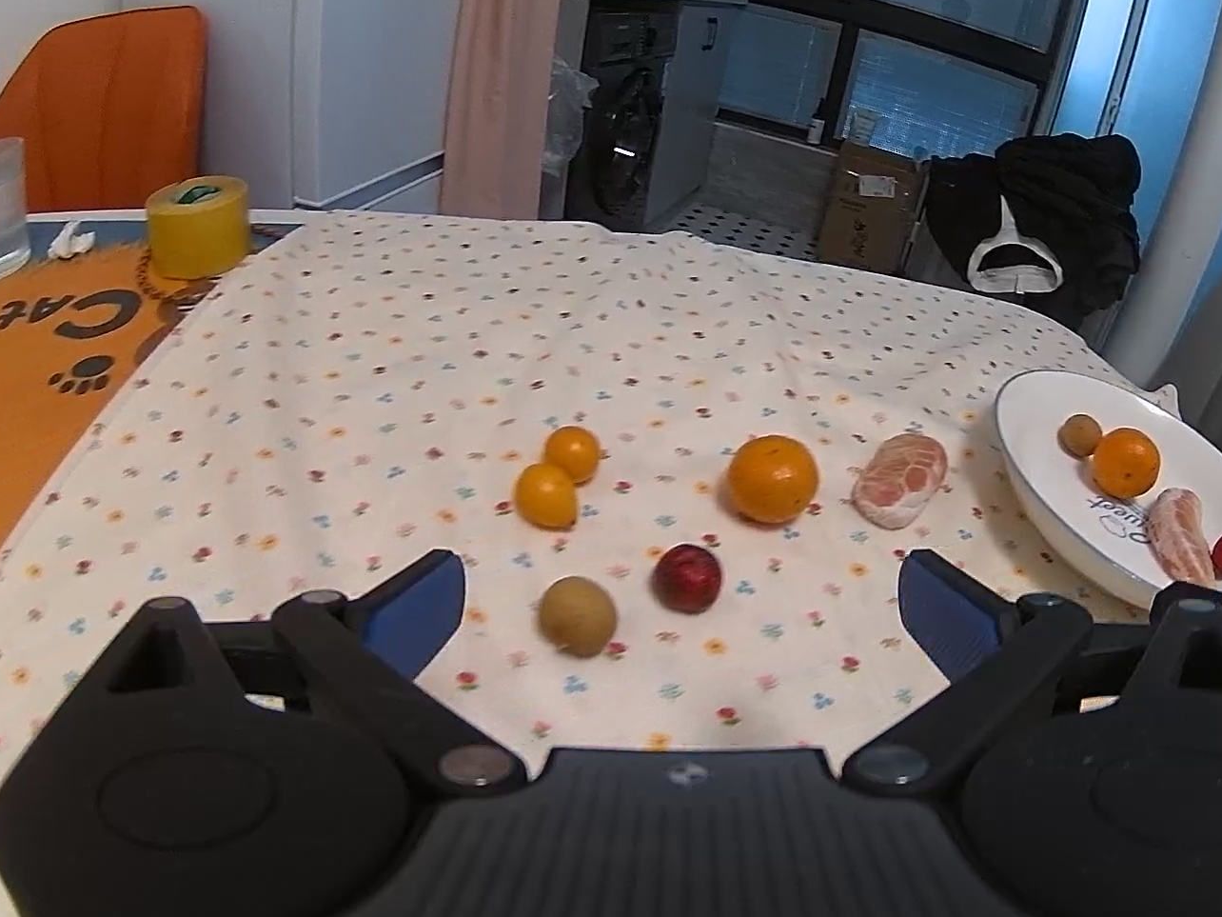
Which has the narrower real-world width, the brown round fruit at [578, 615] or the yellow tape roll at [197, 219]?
the brown round fruit
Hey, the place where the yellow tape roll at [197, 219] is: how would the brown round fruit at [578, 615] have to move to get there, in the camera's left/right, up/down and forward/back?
29.1 cm to the left, 19.1 cm up, 15.4 cm forward
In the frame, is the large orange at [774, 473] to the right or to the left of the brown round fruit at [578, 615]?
right
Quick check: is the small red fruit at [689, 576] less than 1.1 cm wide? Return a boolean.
false
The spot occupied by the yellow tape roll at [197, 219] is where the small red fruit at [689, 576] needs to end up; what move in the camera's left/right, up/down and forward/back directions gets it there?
32.9 cm to the left, 18.4 cm up, 12.6 cm forward
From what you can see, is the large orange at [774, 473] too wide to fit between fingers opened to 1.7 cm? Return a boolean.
true
